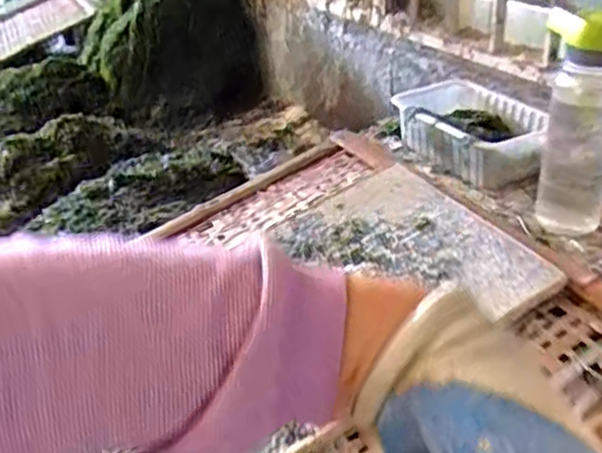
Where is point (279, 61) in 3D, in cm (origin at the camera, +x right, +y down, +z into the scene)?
(-6.1, -47.5, 186.8)

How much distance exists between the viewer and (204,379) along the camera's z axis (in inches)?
9.49

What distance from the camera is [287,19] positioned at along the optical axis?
1791 mm

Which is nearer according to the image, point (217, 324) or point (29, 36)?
point (217, 324)

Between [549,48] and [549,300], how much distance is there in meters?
0.480

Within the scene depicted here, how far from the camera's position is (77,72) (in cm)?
203.8

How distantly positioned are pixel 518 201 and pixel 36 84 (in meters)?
1.608

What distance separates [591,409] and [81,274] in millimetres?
495

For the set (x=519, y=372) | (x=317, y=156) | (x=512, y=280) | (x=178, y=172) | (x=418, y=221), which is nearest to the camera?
(x=519, y=372)

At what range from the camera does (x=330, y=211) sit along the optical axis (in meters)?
0.923

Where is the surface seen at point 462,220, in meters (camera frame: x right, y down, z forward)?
(0.204, -0.008, 0.818)

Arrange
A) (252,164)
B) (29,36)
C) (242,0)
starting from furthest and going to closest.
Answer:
(29,36)
(242,0)
(252,164)

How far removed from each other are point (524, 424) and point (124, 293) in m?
0.153

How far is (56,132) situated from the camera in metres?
1.599

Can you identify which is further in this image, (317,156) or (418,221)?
(317,156)

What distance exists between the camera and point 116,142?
66.55 inches

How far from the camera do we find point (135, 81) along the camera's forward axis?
214.9 cm

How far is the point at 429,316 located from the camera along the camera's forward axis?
0.247 metres

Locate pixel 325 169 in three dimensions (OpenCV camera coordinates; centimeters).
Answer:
(4.1, -9.4, 107.2)

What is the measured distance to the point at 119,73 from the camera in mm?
2096

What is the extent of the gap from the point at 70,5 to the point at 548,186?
2.103 metres

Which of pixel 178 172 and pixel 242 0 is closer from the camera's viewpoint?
pixel 178 172

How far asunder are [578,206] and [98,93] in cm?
170.0
